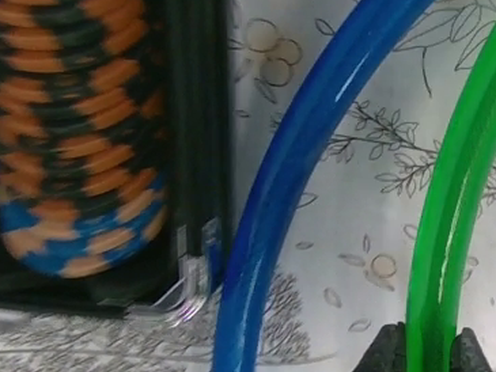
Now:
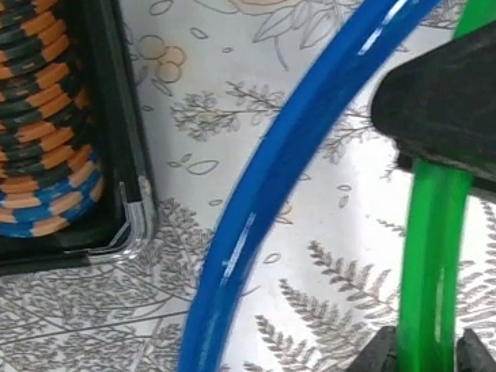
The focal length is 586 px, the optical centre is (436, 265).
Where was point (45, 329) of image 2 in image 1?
[86, 345]
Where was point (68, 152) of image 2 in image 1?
[122, 178]
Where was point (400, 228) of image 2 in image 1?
out of view
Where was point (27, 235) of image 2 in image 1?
[57, 275]
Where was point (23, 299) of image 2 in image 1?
hidden
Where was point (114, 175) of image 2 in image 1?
[176, 214]
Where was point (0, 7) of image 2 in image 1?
out of view
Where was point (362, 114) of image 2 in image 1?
out of view
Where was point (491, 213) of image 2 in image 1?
out of view
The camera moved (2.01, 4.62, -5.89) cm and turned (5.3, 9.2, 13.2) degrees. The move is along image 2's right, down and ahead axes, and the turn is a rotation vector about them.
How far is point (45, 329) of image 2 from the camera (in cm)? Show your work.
In image 1: (86, 345)
Lens distortion: too large to triangulate
Estimated depth ≈ 22.4 cm
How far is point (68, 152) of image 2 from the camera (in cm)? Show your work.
In image 1: (122, 178)
Lens distortion: small
Without the rotation = (122, 178) rotated by (-5.3, -9.2, -13.2) degrees = (-16, 319)
Parallax in y = 319 - 152 = 167 px
Pixels from centre = 319 - 265 = 54 px
Depth = (focal length · move down - pixels from centre · move ahead) / parallax = (586 · 4.62 - 54 · (-5.89)) / 167 = (2707.32 - (-318.06)) / 167 = 3025.38 / 167 = 18.1 cm
